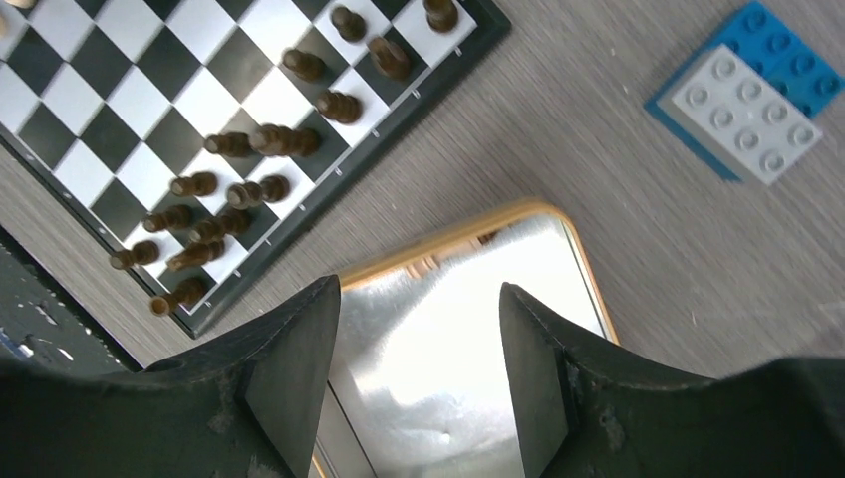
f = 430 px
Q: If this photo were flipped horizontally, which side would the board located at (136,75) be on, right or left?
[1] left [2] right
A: [2]
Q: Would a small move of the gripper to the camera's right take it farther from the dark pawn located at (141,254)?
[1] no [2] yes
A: [2]
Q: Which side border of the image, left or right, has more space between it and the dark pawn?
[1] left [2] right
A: [2]
